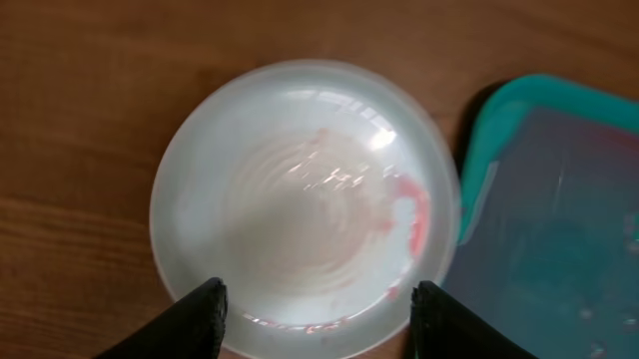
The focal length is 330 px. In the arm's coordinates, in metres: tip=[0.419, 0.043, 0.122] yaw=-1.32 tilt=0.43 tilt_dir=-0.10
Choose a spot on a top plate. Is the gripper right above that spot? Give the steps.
Top plate: at (304, 199)
Going straight down, the gripper lands at: (290, 219)
Error right in the image ≈ 0.010 m
Error up in the image ≈ 0.013 m
Image right, in the arm's axes = (cos(yaw), sin(yaw)) = (cos(-1.32), sin(-1.32)) = (0.248, -0.969)
Image up, in the arm's axes = (-sin(yaw), cos(yaw)) = (0.969, 0.248)
Move = error right · image right + error up · image up = 0.010 · (0.248, -0.969) + 0.013 · (0.969, 0.248) = (0.015, -0.006) m
New position = tip + move = (0.419, 0.043) + (0.015, -0.006) = (0.434, 0.037) m
Distance to move = √(0.015² + (-0.006)²) = 0.016 m
Lined up (within 0.02 m)? 0.016 < 0.02, so yes
